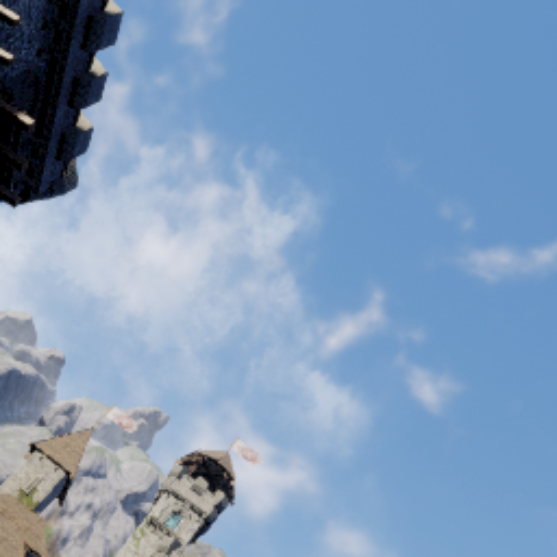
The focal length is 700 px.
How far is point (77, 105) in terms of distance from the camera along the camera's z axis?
29488mm

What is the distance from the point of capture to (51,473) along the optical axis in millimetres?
47235

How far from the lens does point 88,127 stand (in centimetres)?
3124

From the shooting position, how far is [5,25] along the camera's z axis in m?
23.7

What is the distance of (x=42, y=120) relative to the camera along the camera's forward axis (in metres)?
28.6

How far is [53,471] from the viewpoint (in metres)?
47.4

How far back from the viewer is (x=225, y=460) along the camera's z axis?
76.8 metres

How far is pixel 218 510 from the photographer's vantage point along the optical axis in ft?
232

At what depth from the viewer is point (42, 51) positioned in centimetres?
2622
